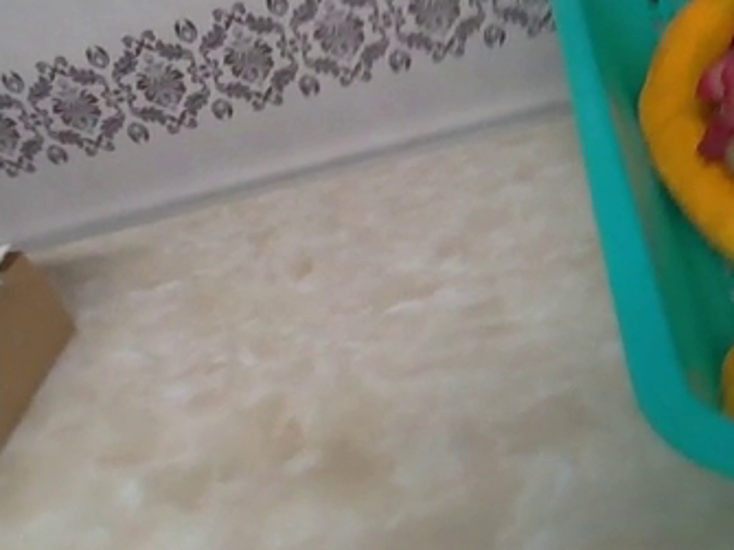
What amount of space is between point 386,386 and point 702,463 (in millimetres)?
205

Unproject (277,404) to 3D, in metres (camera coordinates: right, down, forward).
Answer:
(-0.041, 0.059, 0.400)

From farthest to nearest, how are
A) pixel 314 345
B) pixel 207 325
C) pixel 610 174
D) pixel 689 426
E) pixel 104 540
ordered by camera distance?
1. pixel 207 325
2. pixel 314 345
3. pixel 104 540
4. pixel 610 174
5. pixel 689 426

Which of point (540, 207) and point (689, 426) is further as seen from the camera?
point (540, 207)

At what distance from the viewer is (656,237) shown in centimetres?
29.2

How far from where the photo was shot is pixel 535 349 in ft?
1.227

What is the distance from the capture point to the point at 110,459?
0.408 m

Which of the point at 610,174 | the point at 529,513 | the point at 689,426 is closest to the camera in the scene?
the point at 689,426

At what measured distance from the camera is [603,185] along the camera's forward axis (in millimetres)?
274

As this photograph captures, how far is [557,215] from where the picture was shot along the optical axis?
436mm

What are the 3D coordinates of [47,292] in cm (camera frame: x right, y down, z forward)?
(-17.4, 0.9, 47.8)

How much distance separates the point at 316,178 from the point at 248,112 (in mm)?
61

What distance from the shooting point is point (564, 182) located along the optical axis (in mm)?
454

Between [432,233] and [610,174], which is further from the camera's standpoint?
[432,233]

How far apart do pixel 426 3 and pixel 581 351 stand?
24.5 centimetres

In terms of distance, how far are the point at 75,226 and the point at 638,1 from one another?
399 mm

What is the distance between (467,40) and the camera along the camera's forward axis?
1.701ft

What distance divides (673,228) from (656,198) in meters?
0.023

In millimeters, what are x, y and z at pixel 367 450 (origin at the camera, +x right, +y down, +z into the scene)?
(0, 73, 363)

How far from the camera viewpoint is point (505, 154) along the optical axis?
0.490m

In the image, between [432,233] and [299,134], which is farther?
[299,134]

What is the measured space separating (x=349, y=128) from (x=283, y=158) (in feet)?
0.164

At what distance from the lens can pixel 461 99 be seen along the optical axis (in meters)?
0.542
